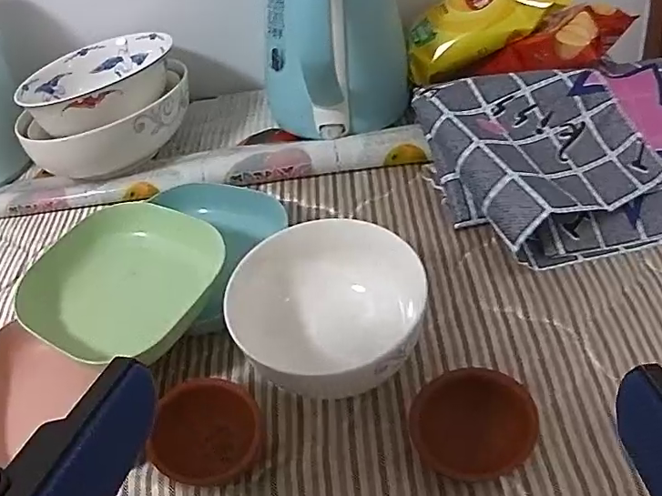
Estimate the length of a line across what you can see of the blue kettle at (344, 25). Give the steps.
True size ~ 12.6 cm
Endpoints: (265, 35), (398, 19)
Size in pixels = sqrt((398 - 265)**2 + (35 - 19)**2) = 134 px
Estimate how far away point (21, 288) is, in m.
0.335
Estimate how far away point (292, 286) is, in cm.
37.1
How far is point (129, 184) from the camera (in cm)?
48.9
